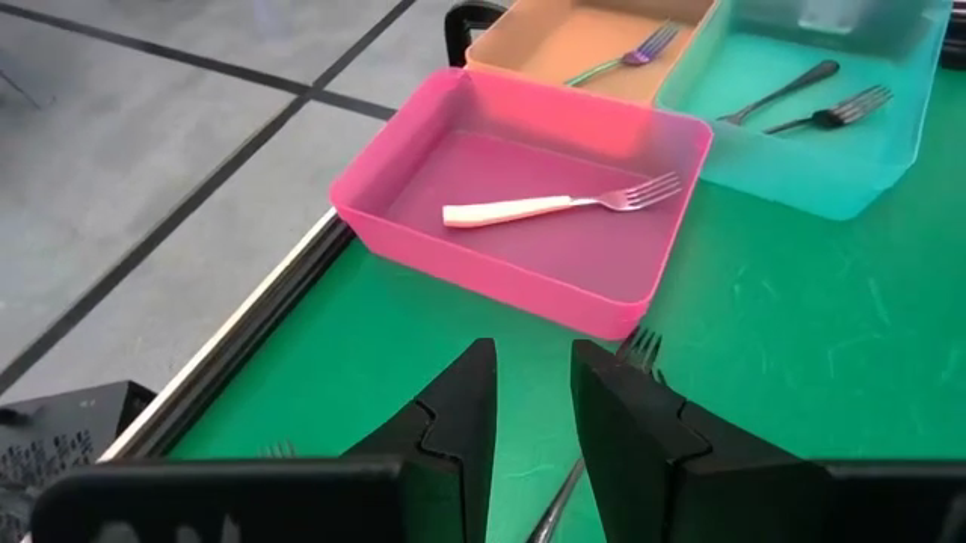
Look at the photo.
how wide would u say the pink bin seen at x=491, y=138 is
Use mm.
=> 261 millimeters.
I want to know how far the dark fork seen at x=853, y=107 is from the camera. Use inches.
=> 17.4 inches.
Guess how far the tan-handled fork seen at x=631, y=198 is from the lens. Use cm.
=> 42.3 centimeters.
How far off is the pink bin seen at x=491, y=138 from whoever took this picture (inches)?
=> 19.3 inches.
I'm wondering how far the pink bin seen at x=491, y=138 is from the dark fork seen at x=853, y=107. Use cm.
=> 33.5 centimeters.
